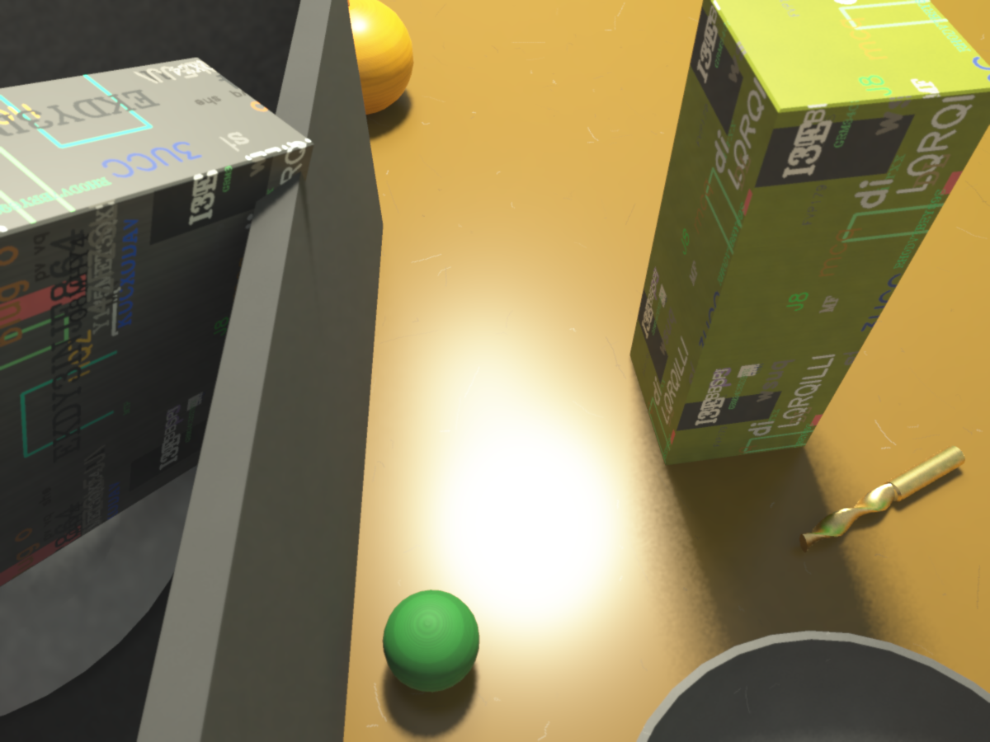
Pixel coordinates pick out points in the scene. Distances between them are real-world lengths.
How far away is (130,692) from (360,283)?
211 millimetres

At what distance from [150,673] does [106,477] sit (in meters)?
0.096

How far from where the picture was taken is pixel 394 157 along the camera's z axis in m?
0.548

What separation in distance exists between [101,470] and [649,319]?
0.250 metres

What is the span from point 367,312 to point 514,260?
106mm

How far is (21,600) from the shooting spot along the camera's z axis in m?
0.354

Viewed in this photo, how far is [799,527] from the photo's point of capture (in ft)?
1.248

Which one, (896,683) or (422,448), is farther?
(422,448)

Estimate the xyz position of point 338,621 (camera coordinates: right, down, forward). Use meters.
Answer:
(-0.063, 0.101, 0.322)

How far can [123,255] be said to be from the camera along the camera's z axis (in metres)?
0.233

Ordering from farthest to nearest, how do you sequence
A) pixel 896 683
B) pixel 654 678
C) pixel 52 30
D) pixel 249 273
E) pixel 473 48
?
pixel 473 48
pixel 52 30
pixel 654 678
pixel 896 683
pixel 249 273

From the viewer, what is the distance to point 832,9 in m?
0.269

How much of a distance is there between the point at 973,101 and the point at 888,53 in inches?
1.16

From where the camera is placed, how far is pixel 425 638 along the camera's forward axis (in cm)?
31.1

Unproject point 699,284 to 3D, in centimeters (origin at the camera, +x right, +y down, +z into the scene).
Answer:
(8.2, -3.5, 32.0)

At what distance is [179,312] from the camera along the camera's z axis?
0.892 feet

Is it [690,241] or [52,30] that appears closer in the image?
[690,241]

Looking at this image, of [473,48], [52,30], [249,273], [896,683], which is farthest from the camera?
[473,48]

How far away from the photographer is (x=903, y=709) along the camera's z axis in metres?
0.301

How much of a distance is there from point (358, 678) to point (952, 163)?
298 millimetres

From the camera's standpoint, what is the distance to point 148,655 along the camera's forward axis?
343 millimetres

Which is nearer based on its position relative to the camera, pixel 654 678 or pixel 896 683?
pixel 896 683

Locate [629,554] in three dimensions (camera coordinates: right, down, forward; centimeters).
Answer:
(6.3, 8.5, 37.3)
